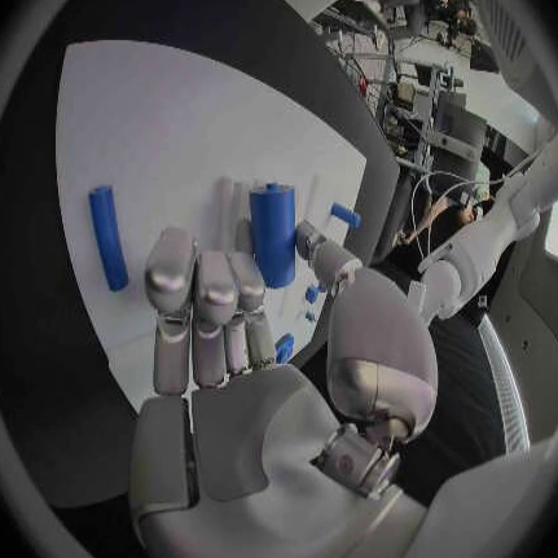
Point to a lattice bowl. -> No lattice bowl visible
Locate a blue cylinder with one point. -> (x=273, y=232)
